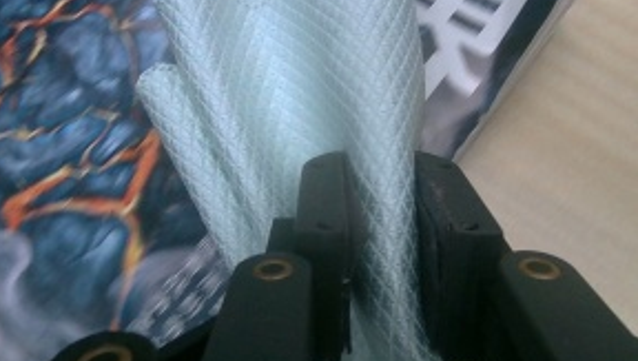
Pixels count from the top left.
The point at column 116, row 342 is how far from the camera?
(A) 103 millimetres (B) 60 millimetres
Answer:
(B) 60 millimetres
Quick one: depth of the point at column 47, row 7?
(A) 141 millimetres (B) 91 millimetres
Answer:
(A) 141 millimetres
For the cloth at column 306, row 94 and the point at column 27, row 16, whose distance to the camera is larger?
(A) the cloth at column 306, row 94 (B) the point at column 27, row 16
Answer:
(B) the point at column 27, row 16
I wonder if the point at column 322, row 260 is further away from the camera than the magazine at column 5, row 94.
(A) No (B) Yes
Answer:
(A) No
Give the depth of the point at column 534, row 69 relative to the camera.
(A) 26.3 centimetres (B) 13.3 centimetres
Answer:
(B) 13.3 centimetres
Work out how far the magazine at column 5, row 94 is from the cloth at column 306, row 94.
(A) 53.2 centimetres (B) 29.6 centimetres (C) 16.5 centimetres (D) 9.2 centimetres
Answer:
(D) 9.2 centimetres
